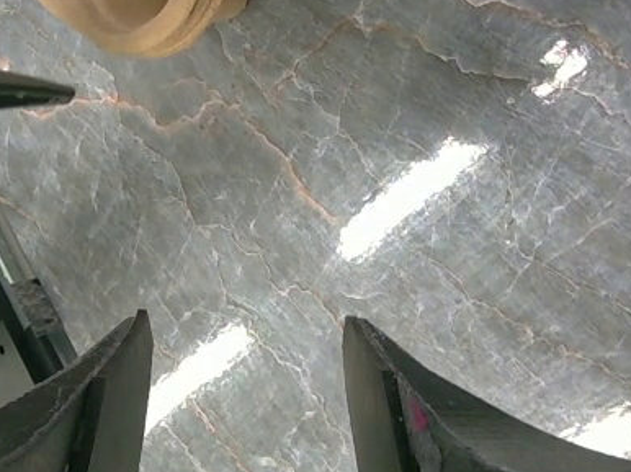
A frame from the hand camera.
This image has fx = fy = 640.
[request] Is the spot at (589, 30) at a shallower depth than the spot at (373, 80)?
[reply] Yes.
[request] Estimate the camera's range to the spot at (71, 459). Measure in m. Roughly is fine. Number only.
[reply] 0.08
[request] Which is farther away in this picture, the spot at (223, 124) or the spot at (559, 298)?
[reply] spot at (223, 124)
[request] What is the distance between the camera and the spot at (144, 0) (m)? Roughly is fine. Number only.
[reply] 0.24
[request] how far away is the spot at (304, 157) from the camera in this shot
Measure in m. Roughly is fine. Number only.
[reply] 0.26
